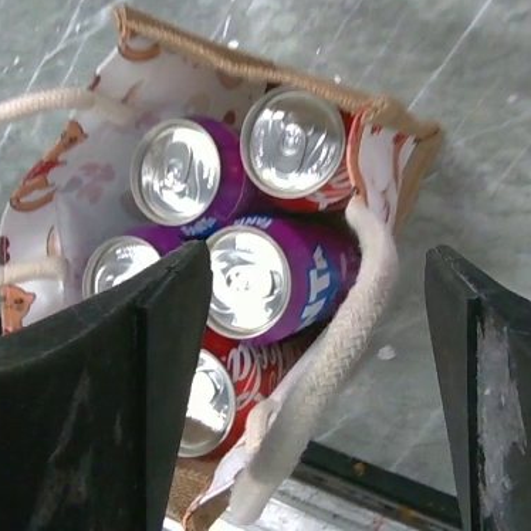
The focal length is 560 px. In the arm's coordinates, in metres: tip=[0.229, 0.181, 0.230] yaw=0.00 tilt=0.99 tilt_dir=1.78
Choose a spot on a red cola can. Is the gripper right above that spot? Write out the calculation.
Red cola can: at (294, 134)
Going straight down, the gripper lands at: (368, 245)
Error right in the image ≈ -0.052 m
Error up in the image ≈ 0.051 m
Image right, in the arm's axes = (cos(yaw), sin(yaw)) = (cos(0.00), sin(0.00)) = (1.000, 0.000)
Image up, in the arm's axes = (-sin(yaw), cos(yaw)) = (0.000, 1.000)
Move = error right × image right + error up × image up = -0.052 × (1.000, 0.000) + 0.051 × (0.000, 1.000) = (-0.052, 0.051) m
Goal = tip + move = (0.229, 0.181) + (-0.052, 0.051) = (0.177, 0.232) m
Length of the move = √((-0.052)² + 0.051²) = 0.073 m
Lined up (within 0.02 m)? 0.073 ≥ 0.02, so no
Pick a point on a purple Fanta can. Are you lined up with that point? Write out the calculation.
Purple Fanta can: at (121, 257)
Going straight down, the gripper lands at: (368, 245)
Error right in the image ≈ -0.151 m
Error up in the image ≈ -0.009 m
Image right, in the arm's axes = (cos(yaw), sin(yaw)) = (cos(0.00), sin(0.00)) = (1.000, 0.000)
Image up, in the arm's axes = (-sin(yaw), cos(yaw)) = (0.000, 1.000)
Move = error right × image right + error up × image up = -0.151 × (1.000, 0.000) + (-0.009) × (0.000, 1.000) = (-0.151, -0.009) m
Goal = tip + move = (0.229, 0.181) + (-0.151, -0.009) = (0.078, 0.172) m
Length of the move = √((-0.151)² + (-0.009)²) = 0.151 m
Lined up (within 0.02 m)? 0.151 ≥ 0.02, so no
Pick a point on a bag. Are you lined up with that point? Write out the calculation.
Bag: at (162, 73)
Going straight down, the gripper lands at: (368, 245)
Error right in the image ≈ -0.121 m
Error up in the image ≈ 0.084 m
Image right, in the arm's axes = (cos(yaw), sin(yaw)) = (cos(0.00), sin(0.00)) = (1.000, 0.000)
Image up, in the arm's axes = (-sin(yaw), cos(yaw)) = (0.000, 1.000)
Move = error right × image right + error up × image up = -0.121 × (1.000, 0.000) + 0.084 × (0.000, 1.000) = (-0.121, 0.084) m
Goal = tip + move = (0.229, 0.181) + (-0.121, 0.084) = (0.108, 0.265) m
Length of the move = √((-0.121)² + 0.084²) = 0.147 m
Lined up (within 0.02 m)? 0.147 ≥ 0.02, so no
